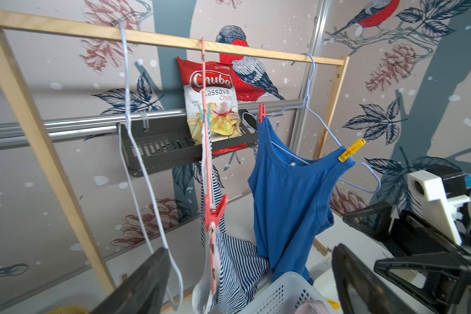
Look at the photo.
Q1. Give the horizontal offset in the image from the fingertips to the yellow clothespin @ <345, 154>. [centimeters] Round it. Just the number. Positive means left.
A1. -20

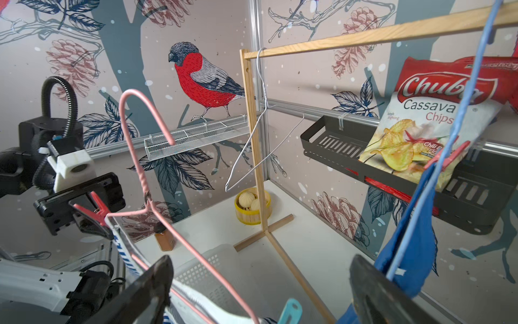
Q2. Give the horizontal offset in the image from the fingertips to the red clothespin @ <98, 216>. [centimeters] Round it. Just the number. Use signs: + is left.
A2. 25

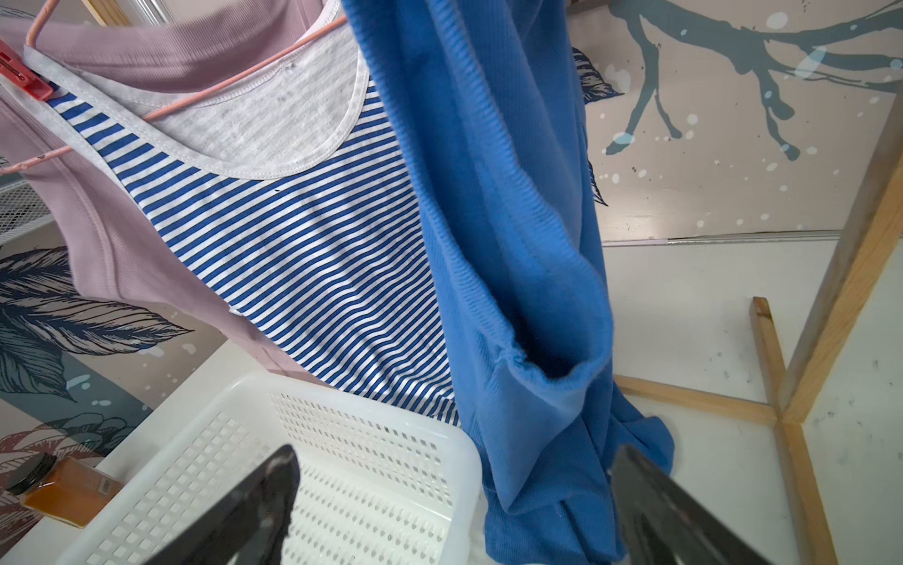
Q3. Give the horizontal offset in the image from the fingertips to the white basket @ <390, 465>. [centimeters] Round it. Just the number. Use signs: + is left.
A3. 7

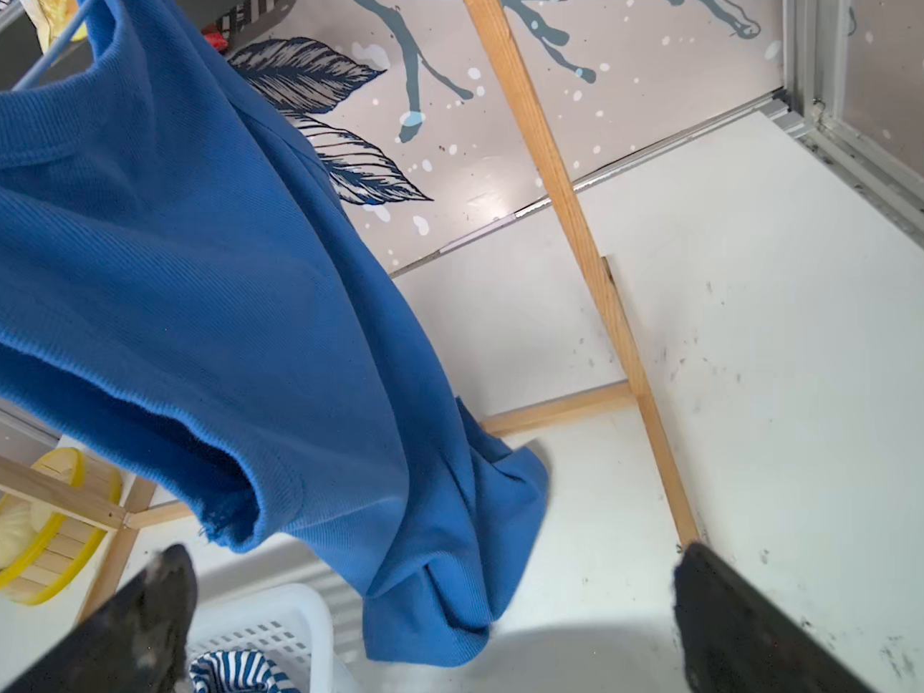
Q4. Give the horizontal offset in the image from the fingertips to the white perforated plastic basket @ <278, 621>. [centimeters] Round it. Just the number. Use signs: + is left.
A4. 10

